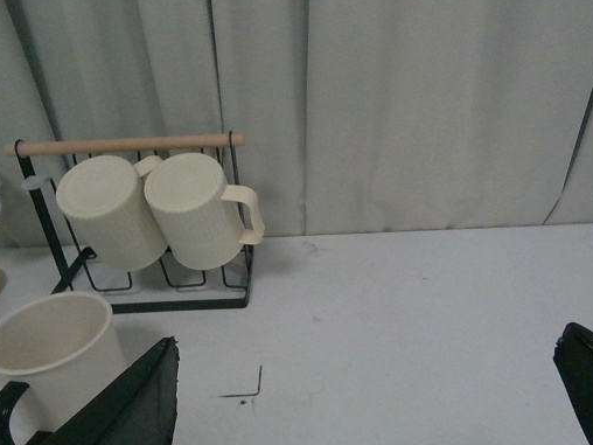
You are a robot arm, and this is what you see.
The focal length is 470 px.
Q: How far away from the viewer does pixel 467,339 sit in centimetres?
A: 46.1 centimetres
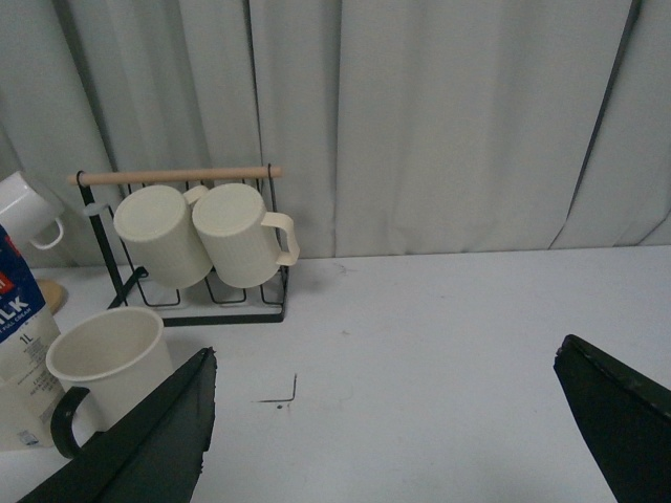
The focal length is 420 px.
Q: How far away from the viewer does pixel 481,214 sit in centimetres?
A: 60.1 centimetres
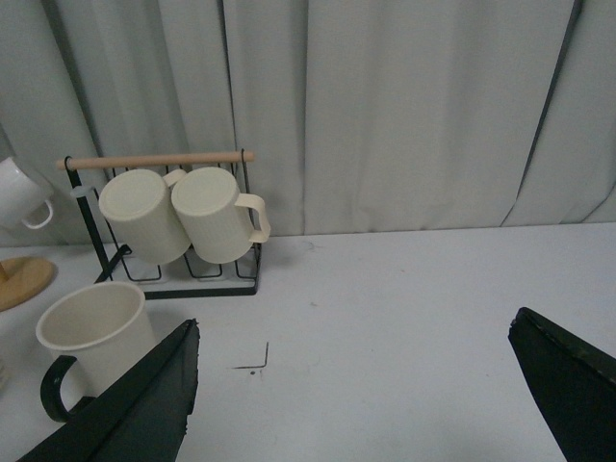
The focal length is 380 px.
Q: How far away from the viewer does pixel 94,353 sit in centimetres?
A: 33.3 centimetres
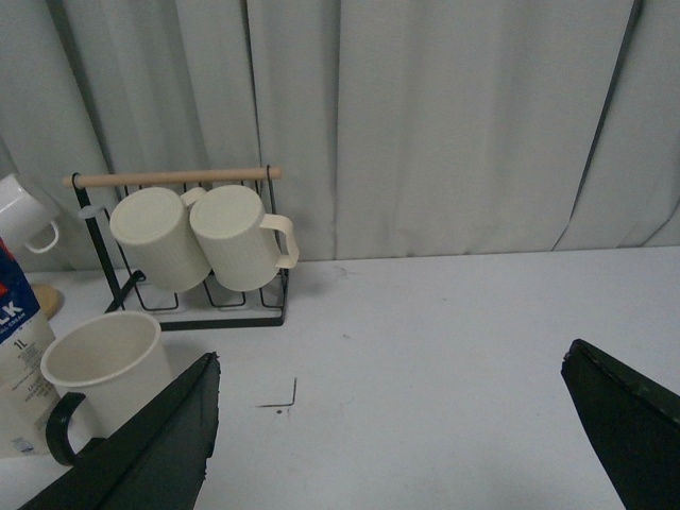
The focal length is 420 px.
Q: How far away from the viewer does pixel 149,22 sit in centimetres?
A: 44.6 centimetres
